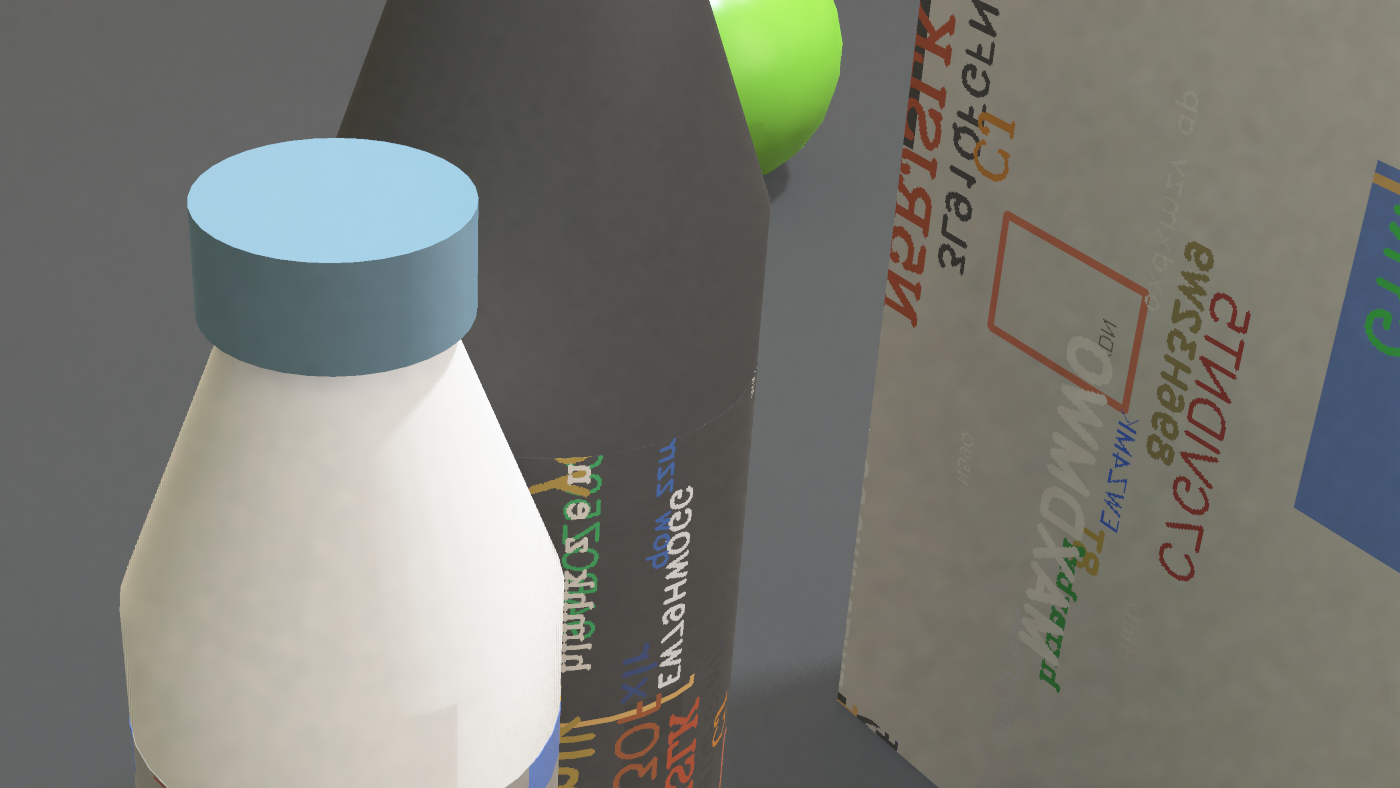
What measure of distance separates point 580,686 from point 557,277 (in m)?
0.063

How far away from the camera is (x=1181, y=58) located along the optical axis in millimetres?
302

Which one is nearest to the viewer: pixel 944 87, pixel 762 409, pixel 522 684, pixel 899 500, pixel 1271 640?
pixel 522 684

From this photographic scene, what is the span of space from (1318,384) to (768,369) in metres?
0.240

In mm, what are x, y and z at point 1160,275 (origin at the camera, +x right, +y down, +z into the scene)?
(68, -17, 316)

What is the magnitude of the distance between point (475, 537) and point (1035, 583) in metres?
0.149

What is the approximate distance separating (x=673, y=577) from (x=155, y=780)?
7.7cm

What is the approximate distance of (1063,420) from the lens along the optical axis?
1.120 ft

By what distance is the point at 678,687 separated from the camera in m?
0.302

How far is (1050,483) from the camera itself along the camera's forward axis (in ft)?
1.142

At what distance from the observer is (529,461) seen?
0.272 metres

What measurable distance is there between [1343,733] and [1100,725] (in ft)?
0.169

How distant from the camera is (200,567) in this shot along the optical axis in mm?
229

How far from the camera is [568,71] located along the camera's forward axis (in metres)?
0.256

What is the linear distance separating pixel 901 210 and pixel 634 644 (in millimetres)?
104

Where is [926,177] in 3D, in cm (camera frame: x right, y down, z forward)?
(3.7, -3.6, 35.3)

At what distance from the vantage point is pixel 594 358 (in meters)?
0.266

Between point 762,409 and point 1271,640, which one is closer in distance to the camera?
point 1271,640

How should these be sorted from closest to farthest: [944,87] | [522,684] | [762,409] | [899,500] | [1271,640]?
1. [522,684]
2. [1271,640]
3. [944,87]
4. [899,500]
5. [762,409]

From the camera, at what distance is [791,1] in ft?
1.880

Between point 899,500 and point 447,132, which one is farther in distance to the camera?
point 899,500

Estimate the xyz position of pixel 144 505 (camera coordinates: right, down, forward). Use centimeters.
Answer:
(-11.9, 2.4, 46.0)

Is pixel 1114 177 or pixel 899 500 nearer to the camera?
pixel 1114 177
